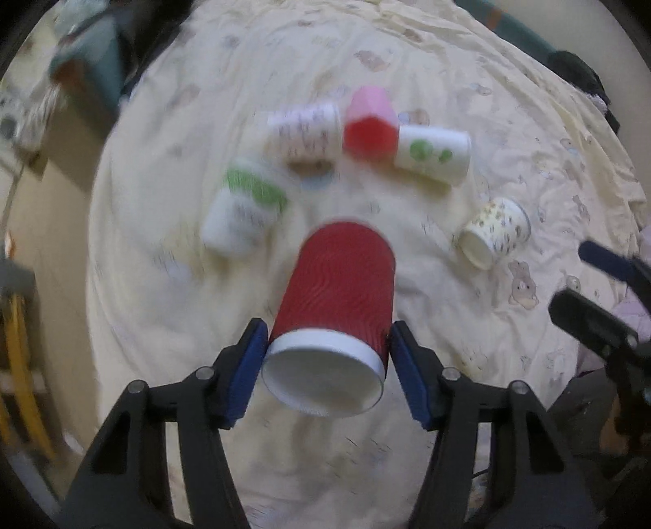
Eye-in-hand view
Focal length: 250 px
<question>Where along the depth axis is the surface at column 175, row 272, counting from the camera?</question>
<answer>8.1 inches</answer>
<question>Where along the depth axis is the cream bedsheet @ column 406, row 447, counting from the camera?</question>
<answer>7.1 inches</answer>
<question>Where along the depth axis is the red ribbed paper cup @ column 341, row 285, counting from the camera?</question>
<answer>4.0 inches</answer>
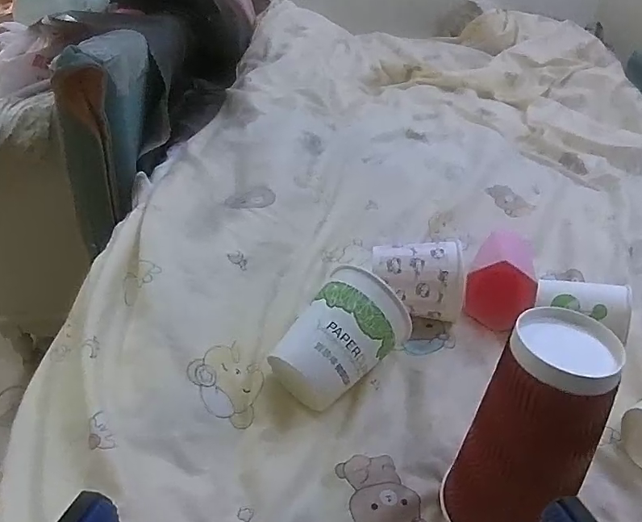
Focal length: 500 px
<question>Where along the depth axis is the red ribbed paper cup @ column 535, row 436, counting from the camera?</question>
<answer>8.2 inches</answer>
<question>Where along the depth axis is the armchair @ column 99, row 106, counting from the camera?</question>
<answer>19.7 inches</answer>
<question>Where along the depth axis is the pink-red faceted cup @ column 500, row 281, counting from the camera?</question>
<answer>15.6 inches</answer>
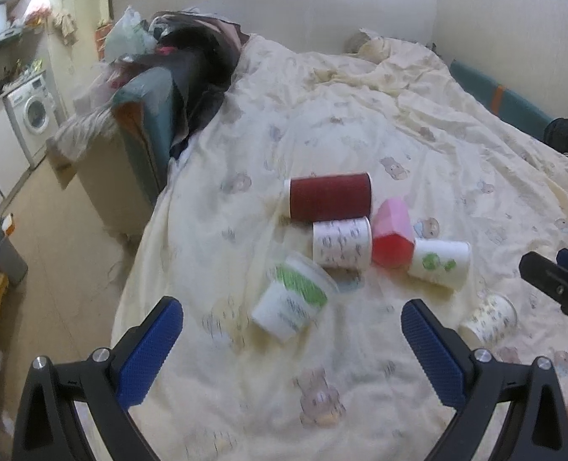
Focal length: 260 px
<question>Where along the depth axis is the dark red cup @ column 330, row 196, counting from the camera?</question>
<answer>14.2 inches</answer>
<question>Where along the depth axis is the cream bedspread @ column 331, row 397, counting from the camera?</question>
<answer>9.1 inches</answer>
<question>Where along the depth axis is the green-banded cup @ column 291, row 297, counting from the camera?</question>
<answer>10.1 inches</answer>
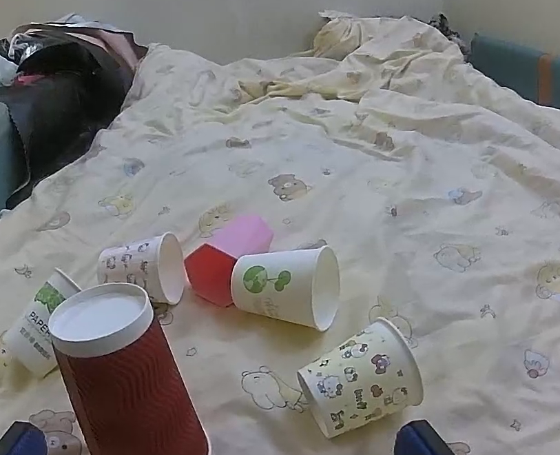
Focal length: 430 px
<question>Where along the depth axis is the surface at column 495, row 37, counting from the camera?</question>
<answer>53.4 inches</answer>
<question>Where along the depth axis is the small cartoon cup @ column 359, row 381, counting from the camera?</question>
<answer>10.1 inches</answer>
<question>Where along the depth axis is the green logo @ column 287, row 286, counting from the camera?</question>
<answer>13.5 inches</answer>
